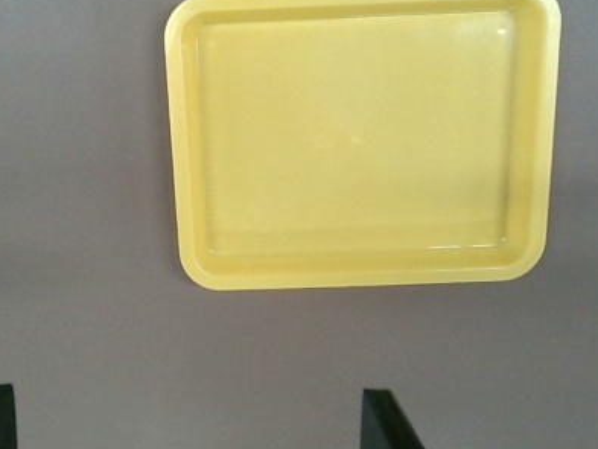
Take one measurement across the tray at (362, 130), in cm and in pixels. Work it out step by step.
True span ≈ 32.9 cm
Opposite edges: (172, 142), (552, 128)
Span in the image = sqrt((552 - 172)^2 + (142 - 128)^2) = 380 px
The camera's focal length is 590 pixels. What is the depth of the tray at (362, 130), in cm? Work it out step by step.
Distance = focal length * true span / span in the image = 590 * 32.9 / 380 = 51.1 cm
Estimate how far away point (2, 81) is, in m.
0.542
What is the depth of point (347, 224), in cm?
55.9
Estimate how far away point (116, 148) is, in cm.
55.2
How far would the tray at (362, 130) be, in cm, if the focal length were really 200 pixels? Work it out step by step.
Distance = focal length * true span / span in the image = 200 * 32.9 / 380 = 17.3 cm
